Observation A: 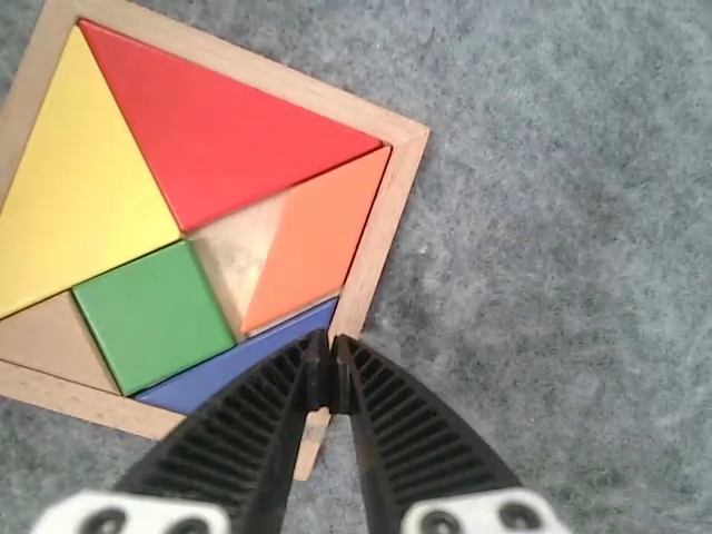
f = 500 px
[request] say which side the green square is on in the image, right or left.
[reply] Left
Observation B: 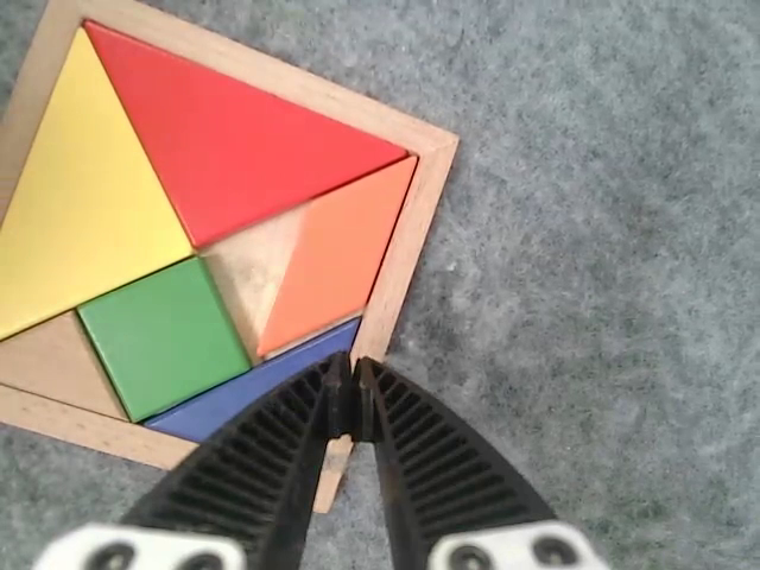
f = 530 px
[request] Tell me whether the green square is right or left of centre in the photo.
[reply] Left
